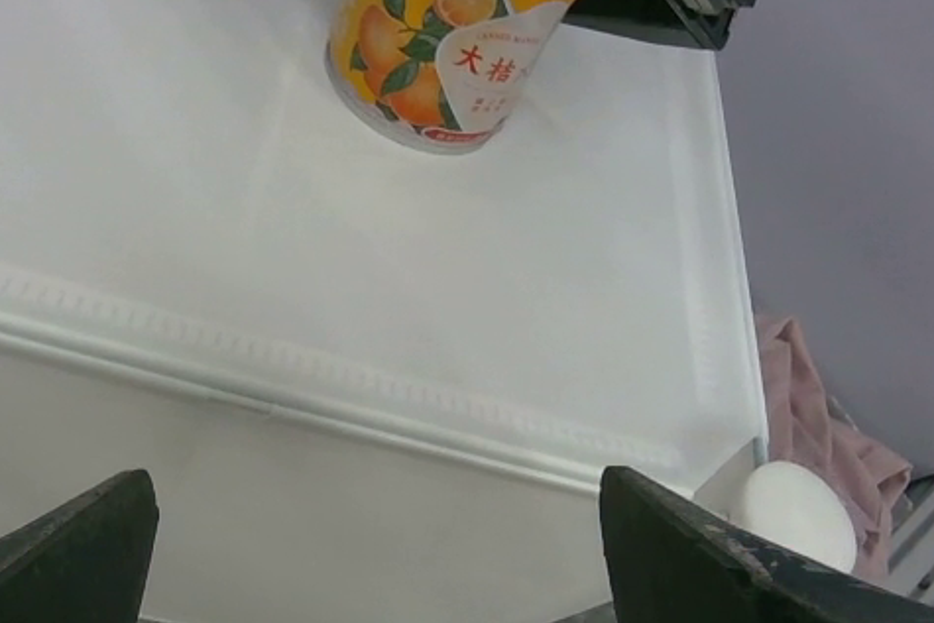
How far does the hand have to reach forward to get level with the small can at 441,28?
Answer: 5 in in the pointing direction.
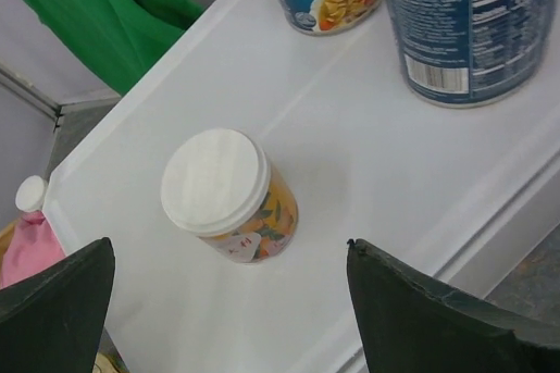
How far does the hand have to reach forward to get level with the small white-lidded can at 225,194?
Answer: 3 in in the pointing direction.
